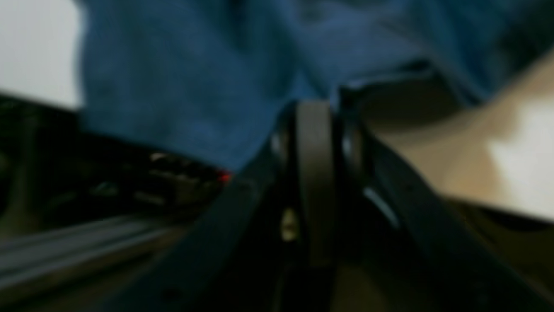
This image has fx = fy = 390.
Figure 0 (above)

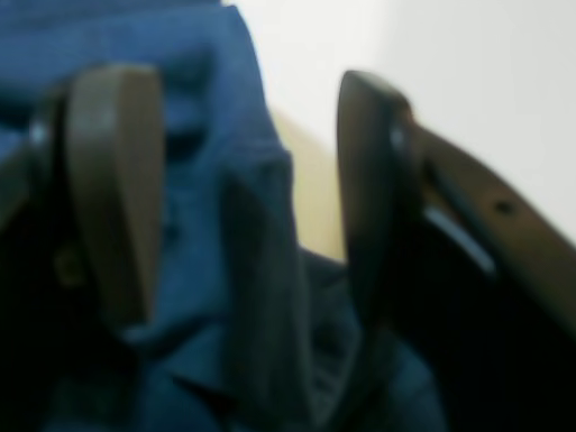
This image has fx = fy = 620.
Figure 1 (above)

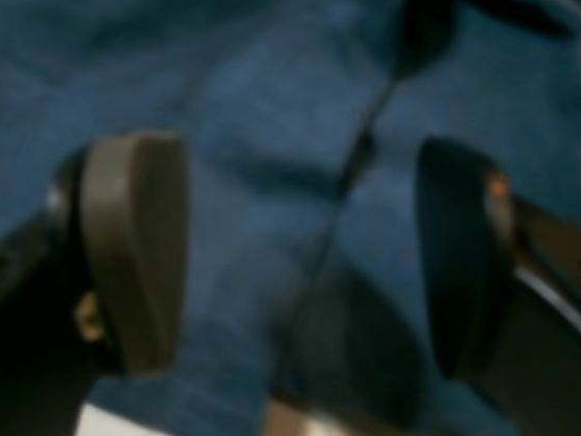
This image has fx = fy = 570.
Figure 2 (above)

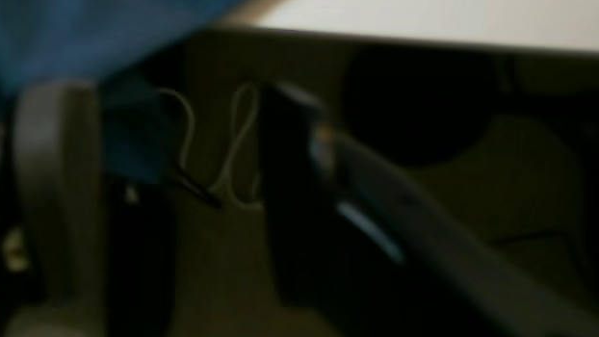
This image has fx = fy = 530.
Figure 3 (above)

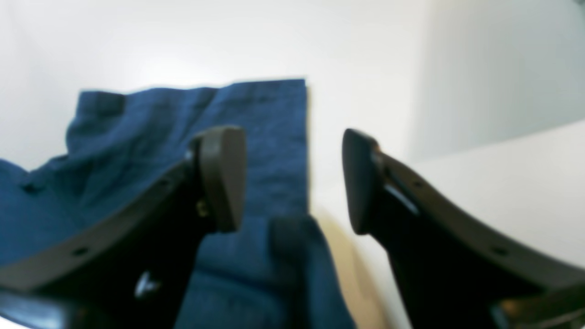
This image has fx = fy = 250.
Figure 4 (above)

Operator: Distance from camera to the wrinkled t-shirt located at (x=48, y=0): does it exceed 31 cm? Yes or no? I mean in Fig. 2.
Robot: No
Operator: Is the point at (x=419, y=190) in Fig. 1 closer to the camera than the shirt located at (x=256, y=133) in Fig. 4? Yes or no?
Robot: Yes
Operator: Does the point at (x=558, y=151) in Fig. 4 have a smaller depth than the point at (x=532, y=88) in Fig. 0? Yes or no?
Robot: No
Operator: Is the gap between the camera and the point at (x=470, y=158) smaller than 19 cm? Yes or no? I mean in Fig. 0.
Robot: Yes
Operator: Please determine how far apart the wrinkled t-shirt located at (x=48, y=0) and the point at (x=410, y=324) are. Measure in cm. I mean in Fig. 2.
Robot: 13.8 cm
